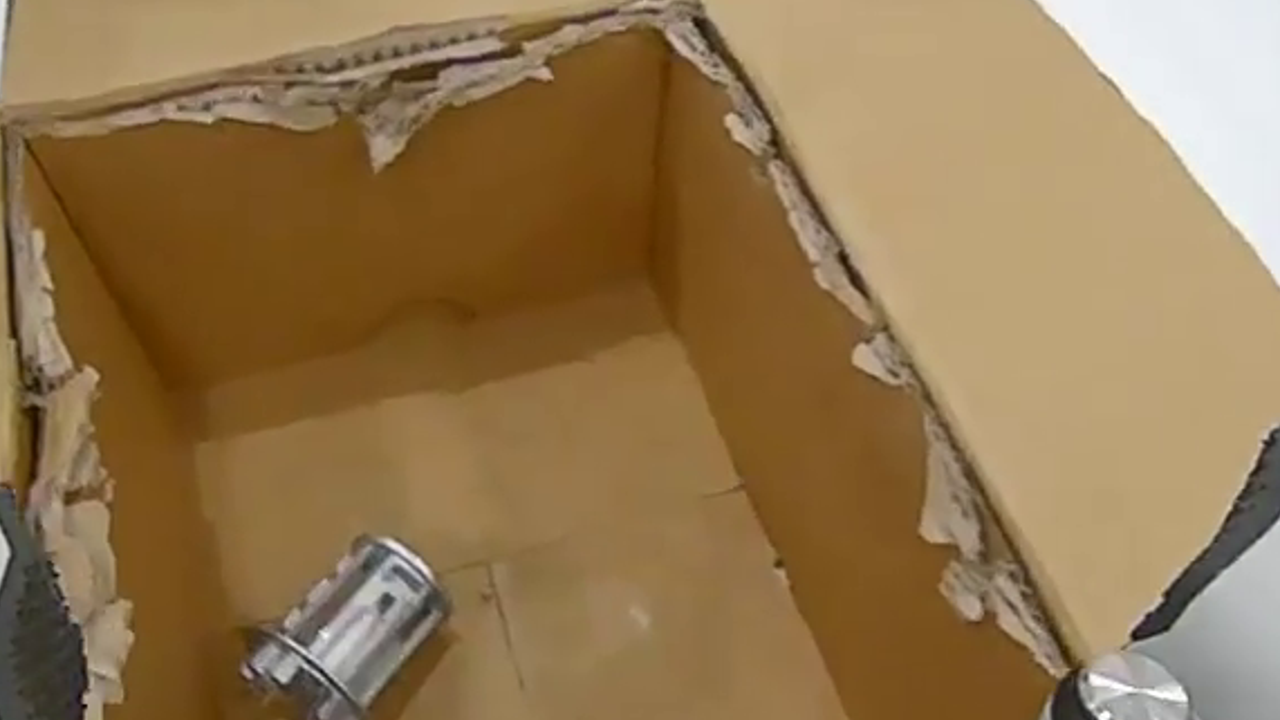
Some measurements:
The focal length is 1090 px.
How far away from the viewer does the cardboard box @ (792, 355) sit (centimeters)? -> Around 35.9 cm.
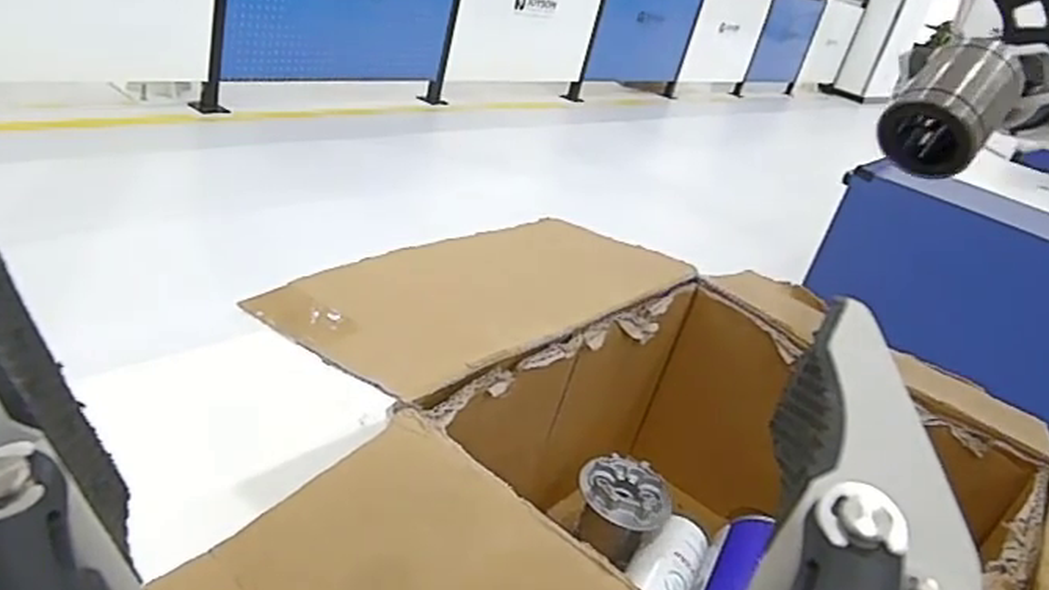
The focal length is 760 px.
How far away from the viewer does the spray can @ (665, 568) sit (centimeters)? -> Around 41.5 cm.
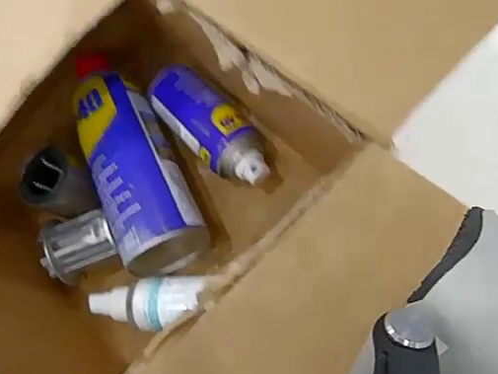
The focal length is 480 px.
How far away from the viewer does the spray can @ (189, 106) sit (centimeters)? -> Around 35.3 cm.
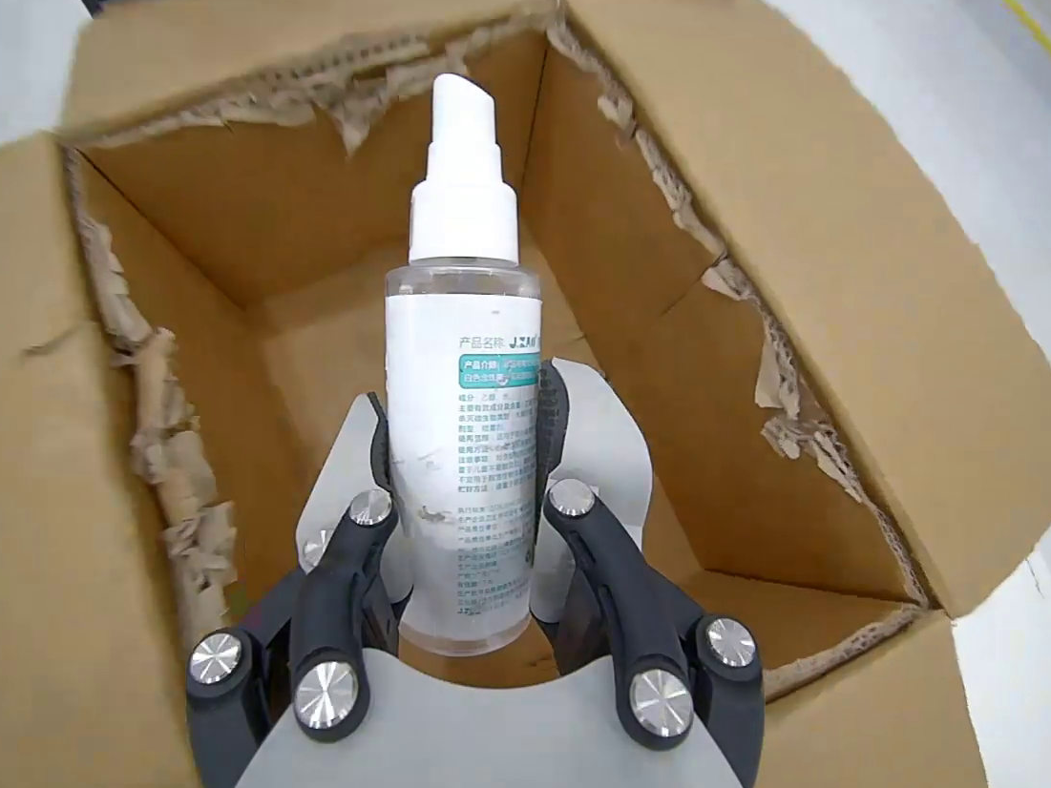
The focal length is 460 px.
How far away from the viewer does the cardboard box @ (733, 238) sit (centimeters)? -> Around 17.8 cm.
